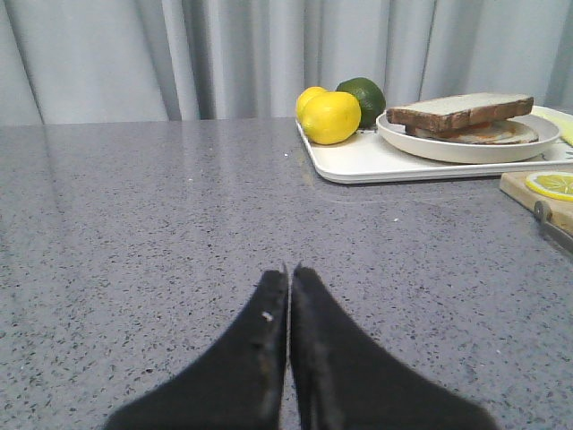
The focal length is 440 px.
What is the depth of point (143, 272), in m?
0.29
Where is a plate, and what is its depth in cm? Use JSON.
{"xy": [434, 150], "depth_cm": 45.3}
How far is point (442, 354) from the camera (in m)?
0.21
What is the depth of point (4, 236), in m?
0.35
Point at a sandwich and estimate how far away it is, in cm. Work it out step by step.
Position in the image: (468, 118)
Endpoints: (387, 119), (509, 119)
Apparent size = 509 - 387 = 122 px
Actual size: about 13.2 cm
Depth = focal length * actual size / apparent size = 440 * 13.2 / 122 = 47.6 cm
